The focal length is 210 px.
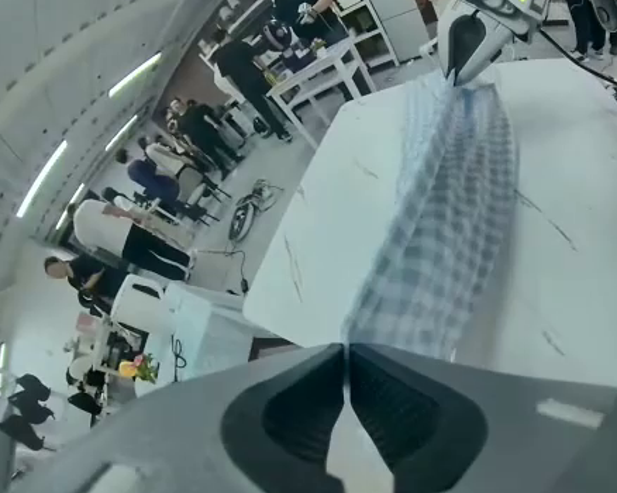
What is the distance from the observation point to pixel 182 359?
66.7 cm

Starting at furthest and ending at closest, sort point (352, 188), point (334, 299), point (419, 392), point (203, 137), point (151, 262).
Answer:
point (203, 137) → point (151, 262) → point (352, 188) → point (334, 299) → point (419, 392)

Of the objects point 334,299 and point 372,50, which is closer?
point 334,299

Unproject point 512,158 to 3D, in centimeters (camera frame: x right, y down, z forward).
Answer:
(28.0, -12.4, 20.2)

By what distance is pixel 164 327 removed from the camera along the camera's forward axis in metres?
0.787

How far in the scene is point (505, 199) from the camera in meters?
0.195

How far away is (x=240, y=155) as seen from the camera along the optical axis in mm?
4121

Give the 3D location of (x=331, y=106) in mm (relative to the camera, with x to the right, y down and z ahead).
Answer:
(278, -1983, 2653)

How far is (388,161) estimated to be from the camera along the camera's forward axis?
0.369m

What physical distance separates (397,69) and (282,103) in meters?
1.798

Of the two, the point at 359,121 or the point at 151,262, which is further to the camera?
the point at 151,262

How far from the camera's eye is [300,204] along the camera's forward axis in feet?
1.546

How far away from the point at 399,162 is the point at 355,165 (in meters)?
0.101

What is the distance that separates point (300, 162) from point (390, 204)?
2.204 meters

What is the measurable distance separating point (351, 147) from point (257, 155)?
11.245 ft

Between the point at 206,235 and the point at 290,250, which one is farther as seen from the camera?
the point at 206,235

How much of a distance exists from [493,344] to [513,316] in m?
0.036

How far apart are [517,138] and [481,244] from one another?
0.668 feet

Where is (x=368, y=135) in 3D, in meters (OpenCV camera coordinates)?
(0.135, -0.261, 0.448)

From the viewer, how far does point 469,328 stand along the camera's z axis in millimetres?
176

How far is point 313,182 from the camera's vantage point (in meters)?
0.486

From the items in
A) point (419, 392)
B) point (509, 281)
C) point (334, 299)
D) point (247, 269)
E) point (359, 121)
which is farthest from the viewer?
point (247, 269)

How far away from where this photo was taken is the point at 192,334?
707 millimetres
